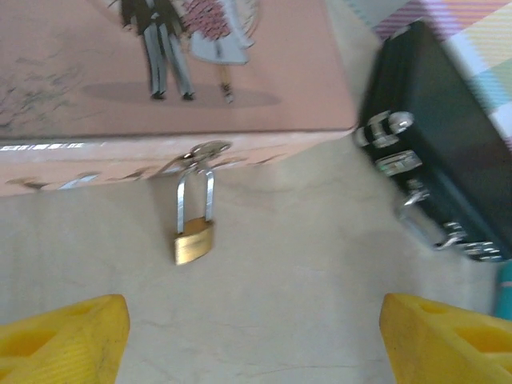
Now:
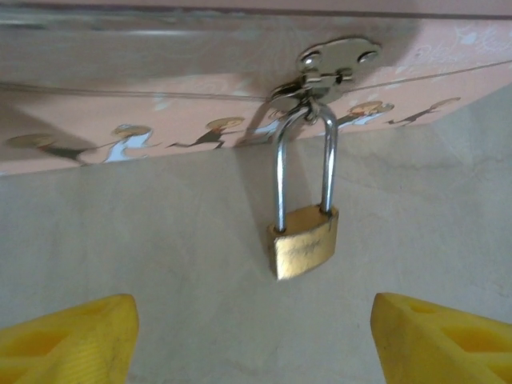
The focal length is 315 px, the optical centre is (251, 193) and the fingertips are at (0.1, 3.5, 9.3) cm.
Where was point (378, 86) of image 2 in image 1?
[235, 153]
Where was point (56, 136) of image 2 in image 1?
[41, 178]
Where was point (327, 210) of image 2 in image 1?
[209, 220]
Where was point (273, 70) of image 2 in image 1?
[178, 151]
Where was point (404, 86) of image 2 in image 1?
[251, 151]
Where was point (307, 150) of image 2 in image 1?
[196, 181]
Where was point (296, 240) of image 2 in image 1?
[189, 239]
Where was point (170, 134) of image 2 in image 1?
[110, 174]
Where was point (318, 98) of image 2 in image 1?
[201, 161]
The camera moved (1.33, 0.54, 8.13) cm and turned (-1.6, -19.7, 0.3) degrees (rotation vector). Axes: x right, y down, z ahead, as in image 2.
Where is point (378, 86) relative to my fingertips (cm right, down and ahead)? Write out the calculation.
In image 1: (235, 153)
Lens distortion: small
With the camera's turn undone = (235, 153) rotated by (1.6, 19.7, -0.3) degrees = (346, 142)
Shift in y = 142 − 86 = 56 px
Pixels from centre = 142 − 193 = -51 px
Depth = (focal length × move down − pixels from centre × move ahead) / shift = (315 × 0.54 − (-51) × 8.13) / 56 = (170.1 − (-414.63)) / 56 = 584.73 / 56 = 10.4 cm
Right of the camera = (x − centre x) × depth / focal length = (378 − 251) × 10.4 / 315 = 4.2 cm
Down from the camera = (y − centre y) × depth / focal length = (86 − 193) × 10.4 / 315 = -3.5 cm
Offset = (right, down, depth) − fingertips = (4.2, -3.5, 10.4) − (0.1, 3.5, 9.3) = (4.1, -7.0, 1.1) cm
Would closing now pinch that exact spot? no
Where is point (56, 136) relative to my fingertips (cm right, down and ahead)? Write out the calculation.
In image 1: (41, 178)
Lens distortion: small
With the camera's turn undone = (41, 178) rotated by (1.6, 19.7, -0.3) degrees = (172, 173)
Shift in x = 172 − 56 = 116 px
Pixels from centre = 172 − 251 = -79 px
Depth = (focal length × move right − pixels from centre × move ahead) / shift = (315 × 1.33 − (-79) × 8.13) / 116 = (418.95 − (-642.27)) / 116 = 1061.22 / 116 = 9.1 cm
Right of the camera = (x − centre x) × depth / focal length = (56 − 251) × 9.1 / 315 = -5.6 cm
Down from the camera = (y − centre y) × depth / focal length = (136 − 193) × 9.1 / 315 = -1.6 cm
Offset = (right, down, depth) − fingertips = (-5.6, -1.6, 9.1) − (0.1, 3.5, 9.3) = (-5.7, -5.1, -0.2) cm
Would closing now pinch that exact spot? no
